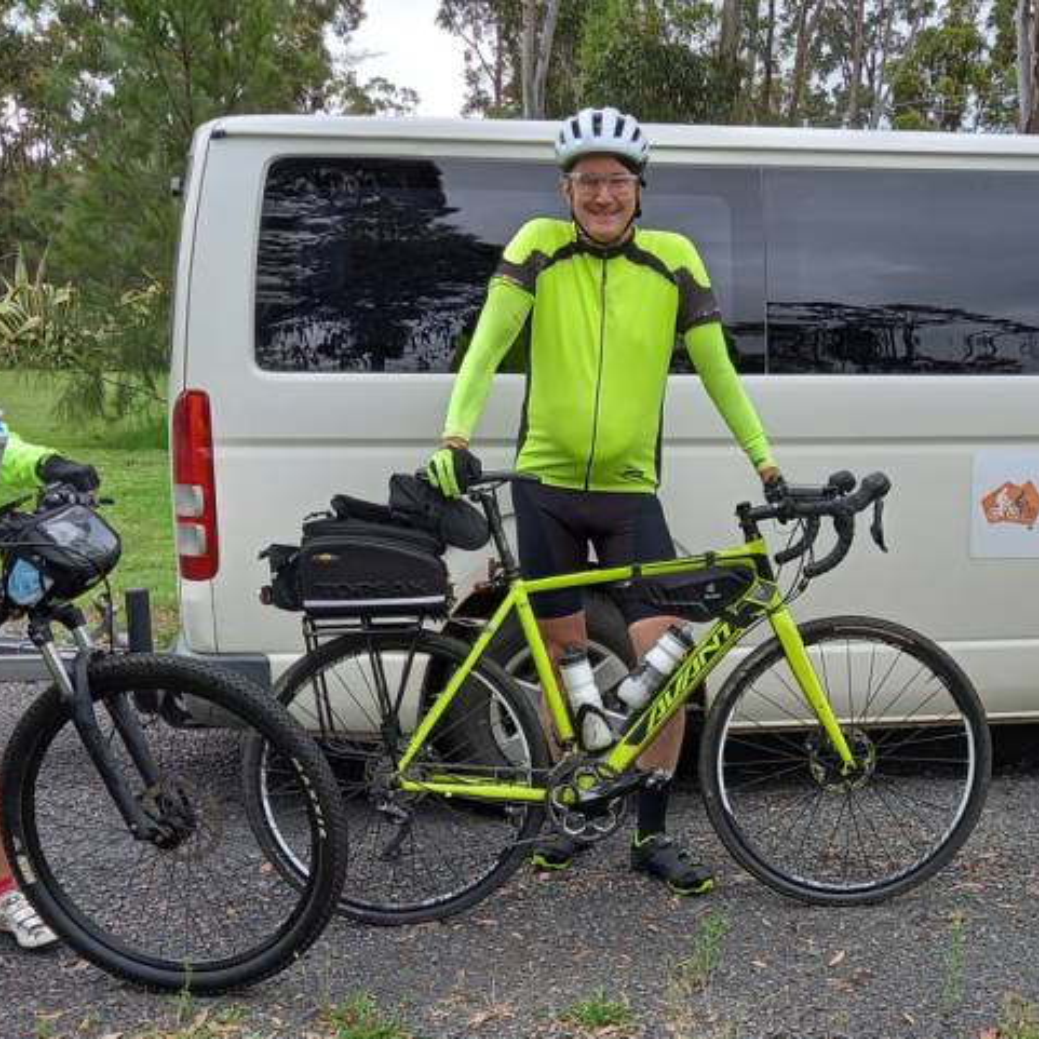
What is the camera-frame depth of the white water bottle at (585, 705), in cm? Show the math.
Edges: (567, 651), (610, 746)
True span across the view ≈ 25.7 cm
Span in the image = √((610 - 567)² + (746 - 651)²) = 104 px
Focal length ≈ 1460 px
Distance = focal length × true span / span in the image = 1460 × 25.7 / 104 = 360.8 cm
